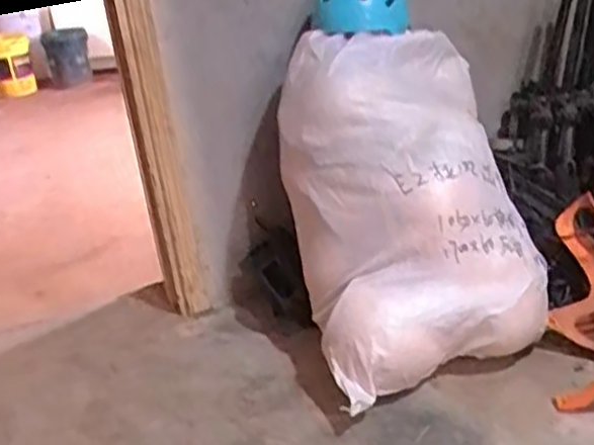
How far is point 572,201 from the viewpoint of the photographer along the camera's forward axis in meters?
1.792

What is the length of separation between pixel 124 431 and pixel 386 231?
0.697 meters

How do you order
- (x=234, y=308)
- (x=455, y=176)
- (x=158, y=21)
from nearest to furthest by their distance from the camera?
1. (x=455, y=176)
2. (x=158, y=21)
3. (x=234, y=308)

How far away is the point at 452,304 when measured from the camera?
5.037 ft

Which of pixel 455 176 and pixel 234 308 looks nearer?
pixel 455 176

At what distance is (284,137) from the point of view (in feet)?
5.818

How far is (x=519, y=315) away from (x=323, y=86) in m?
0.622

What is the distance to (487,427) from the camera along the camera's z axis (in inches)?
57.13

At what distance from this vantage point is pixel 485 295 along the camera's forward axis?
149.8 centimetres

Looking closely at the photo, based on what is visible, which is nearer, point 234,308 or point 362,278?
point 362,278

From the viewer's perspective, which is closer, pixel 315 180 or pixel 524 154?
pixel 315 180

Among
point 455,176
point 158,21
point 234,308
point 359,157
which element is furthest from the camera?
point 234,308

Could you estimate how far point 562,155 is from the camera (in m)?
2.047

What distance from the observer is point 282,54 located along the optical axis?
1.955 metres

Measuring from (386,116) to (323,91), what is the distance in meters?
0.151

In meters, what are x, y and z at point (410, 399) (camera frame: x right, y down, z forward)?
(0.227, 0.356, 1.521)

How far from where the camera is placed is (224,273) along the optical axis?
220.0cm

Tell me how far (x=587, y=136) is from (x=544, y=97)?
160 mm

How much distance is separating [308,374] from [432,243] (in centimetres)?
45.9

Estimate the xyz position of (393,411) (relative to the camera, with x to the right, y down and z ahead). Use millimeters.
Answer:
(190, 374, 1504)

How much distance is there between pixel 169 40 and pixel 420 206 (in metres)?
0.878

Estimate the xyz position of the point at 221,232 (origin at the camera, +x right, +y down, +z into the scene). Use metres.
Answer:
(-0.218, 0.028, 2.206)

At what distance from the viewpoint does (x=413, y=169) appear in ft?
5.034
